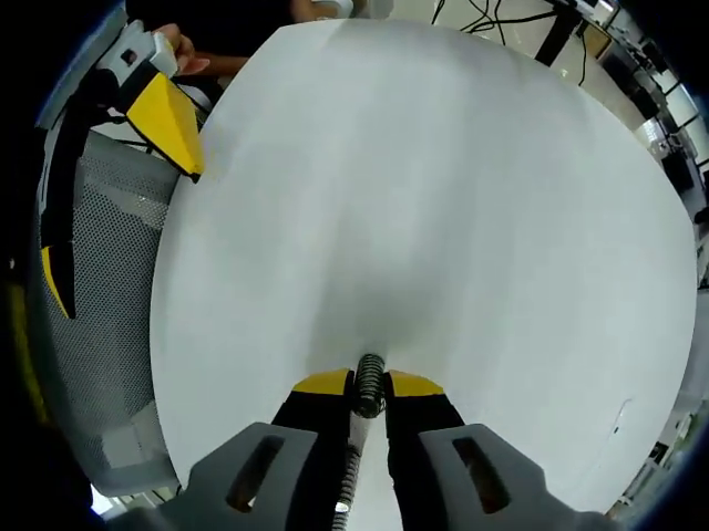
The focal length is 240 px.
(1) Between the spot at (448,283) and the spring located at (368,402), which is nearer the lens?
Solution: the spring located at (368,402)
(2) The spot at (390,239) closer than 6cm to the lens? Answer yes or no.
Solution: no
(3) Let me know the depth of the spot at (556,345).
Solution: 13.1cm
